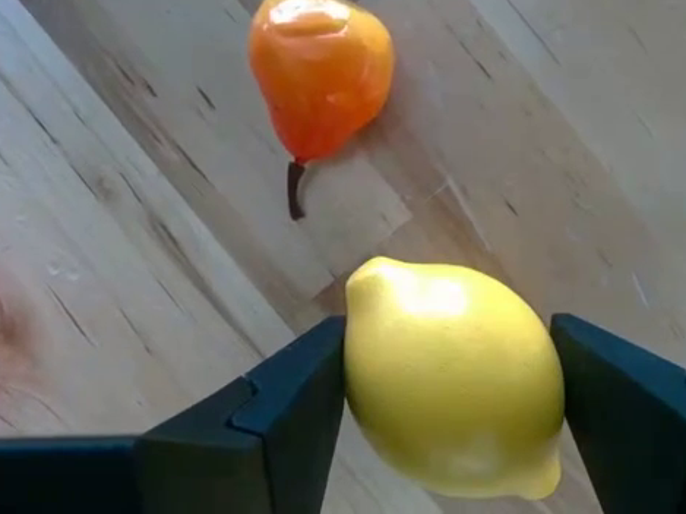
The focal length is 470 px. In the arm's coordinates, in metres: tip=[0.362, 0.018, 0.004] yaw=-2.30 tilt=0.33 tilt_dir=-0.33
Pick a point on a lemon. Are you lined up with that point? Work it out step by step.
Lemon: pixel (455, 390)
Going straight down, the gripper lands at: (458, 331)
Gap right in the picture: about 0.001 m
Gap up in the picture: about -0.006 m
Picture right, in the arm's axes = (cos(yaw), sin(yaw)) = (cos(-2.30), sin(-2.30)) = (-0.666, -0.746)
Picture up, in the arm's axes = (-sin(yaw), cos(yaw)) = (0.746, -0.666)
Move = gap right * picture right + gap up * picture up = 0.001 * (-0.666, -0.746) + (-0.006) * (0.746, -0.666) = (-0.005, 0.003) m
Goal = tip + move = (0.362, 0.018) + (-0.005, 0.003) = (0.357, 0.021) m
Length of the move = sqrt((-0.005)^2 + 0.003^2) = 0.006 m
Lined up (within 0.02 m)? 0.006 < 0.02, so yes
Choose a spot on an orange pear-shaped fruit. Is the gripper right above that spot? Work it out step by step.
Orange pear-shaped fruit: pixel (322, 59)
Going straight down, the gripper lands at: (458, 331)
Gap right in the picture: about -0.027 m
Gap up in the picture: about 0.057 m
Picture right, in the arm's axes = (cos(yaw), sin(yaw)) = (cos(-2.30), sin(-2.30)) = (-0.666, -0.746)
Picture up, in the arm's axes = (-sin(yaw), cos(yaw)) = (0.746, -0.666)
Move = gap right * picture right + gap up * picture up = -0.027 * (-0.666, -0.746) + 0.057 * (0.746, -0.666) = (0.061, -0.018) m
Goal = tip + move = (0.362, 0.018) + (0.061, -0.018) = (0.423, 0.000) m
Length of the move = sqrt(0.061^2 + (-0.018)^2) = 0.064 m
Lined up (within 0.02 m)? 0.064 >= 0.02, so no
